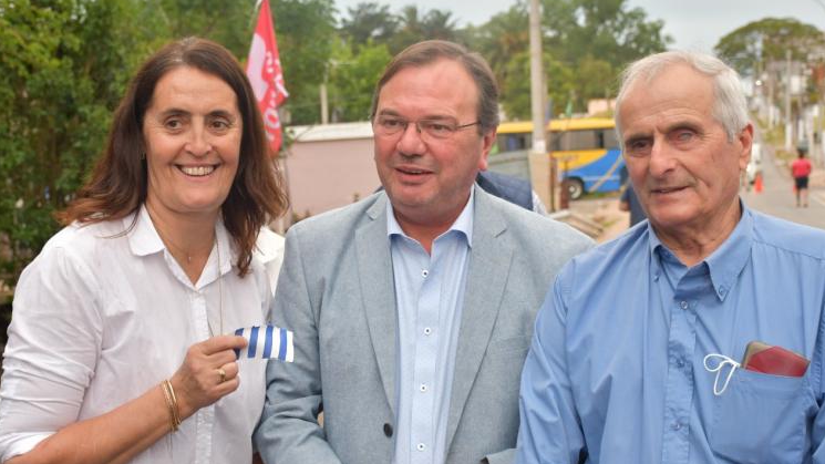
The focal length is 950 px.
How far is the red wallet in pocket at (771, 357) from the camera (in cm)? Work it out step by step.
Endpoints: (744, 354), (807, 368)
Actual size ≈ 14.0 cm
Size in pixels = √((807 − 744)² + (368 − 354)²) = 65 px
Distance from the camera = focal length × actual size / size in pixels = 950 × 14.0 / 65 = 204.6 cm
